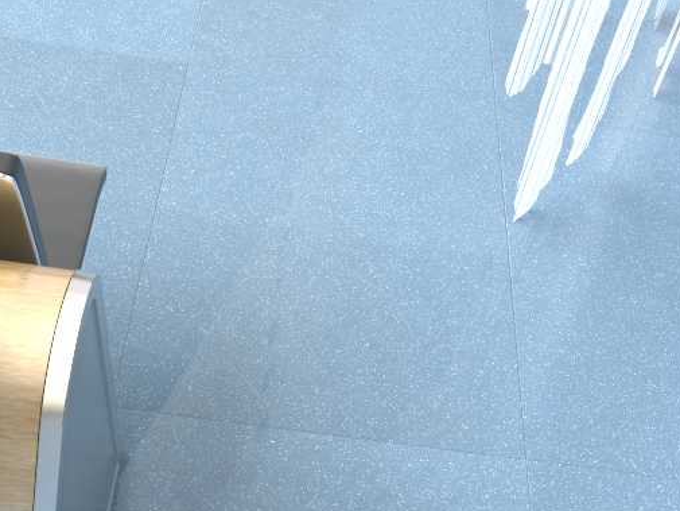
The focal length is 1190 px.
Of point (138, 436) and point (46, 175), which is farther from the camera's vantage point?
point (138, 436)

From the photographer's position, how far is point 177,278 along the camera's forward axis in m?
2.32

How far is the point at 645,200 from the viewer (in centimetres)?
269

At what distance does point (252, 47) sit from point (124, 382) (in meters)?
1.04

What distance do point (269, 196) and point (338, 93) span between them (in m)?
0.40

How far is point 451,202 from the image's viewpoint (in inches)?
102

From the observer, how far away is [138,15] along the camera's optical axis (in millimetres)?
2874

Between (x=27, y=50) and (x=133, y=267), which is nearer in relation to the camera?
(x=133, y=267)

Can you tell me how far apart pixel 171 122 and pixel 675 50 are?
3.99 ft

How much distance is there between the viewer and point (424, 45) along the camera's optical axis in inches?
117

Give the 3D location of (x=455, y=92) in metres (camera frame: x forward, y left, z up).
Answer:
(2.86, -0.28, 0.39)

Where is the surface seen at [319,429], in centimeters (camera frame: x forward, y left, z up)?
(213, 4, -30)

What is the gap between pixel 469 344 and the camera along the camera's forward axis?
2.32 meters

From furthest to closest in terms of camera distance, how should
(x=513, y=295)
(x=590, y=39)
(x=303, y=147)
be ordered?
(x=303, y=147) > (x=513, y=295) > (x=590, y=39)

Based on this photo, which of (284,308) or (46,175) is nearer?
(46,175)

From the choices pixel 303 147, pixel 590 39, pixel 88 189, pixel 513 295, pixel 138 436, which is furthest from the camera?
pixel 303 147

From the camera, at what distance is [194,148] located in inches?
101

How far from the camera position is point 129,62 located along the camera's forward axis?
2744mm

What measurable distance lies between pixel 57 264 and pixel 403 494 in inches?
28.2

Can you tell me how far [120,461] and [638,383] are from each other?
99cm

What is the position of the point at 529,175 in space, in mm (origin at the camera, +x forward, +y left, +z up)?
(2477, -395, 166)

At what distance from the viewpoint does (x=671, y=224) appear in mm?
2649

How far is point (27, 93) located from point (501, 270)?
3.62 feet
